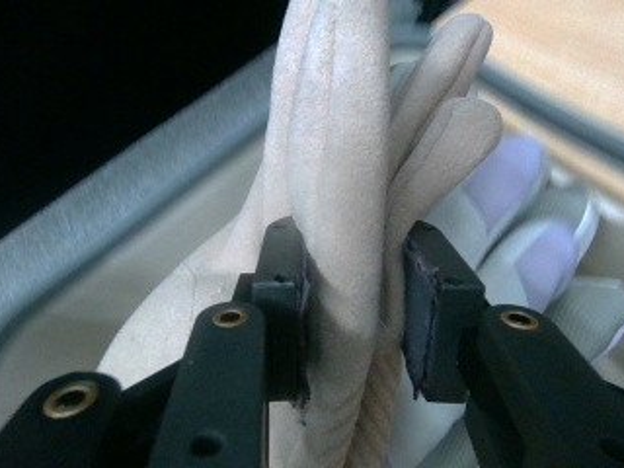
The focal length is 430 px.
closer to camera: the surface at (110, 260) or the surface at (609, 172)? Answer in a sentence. The surface at (609, 172) is closer to the camera.
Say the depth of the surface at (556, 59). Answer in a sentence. I'd estimate 27.1cm.
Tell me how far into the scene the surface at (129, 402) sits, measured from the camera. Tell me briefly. Somewhere near 6.2cm.
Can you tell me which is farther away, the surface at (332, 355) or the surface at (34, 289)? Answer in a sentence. It would be the surface at (34, 289).
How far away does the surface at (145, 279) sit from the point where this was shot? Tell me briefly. About 22.3cm.
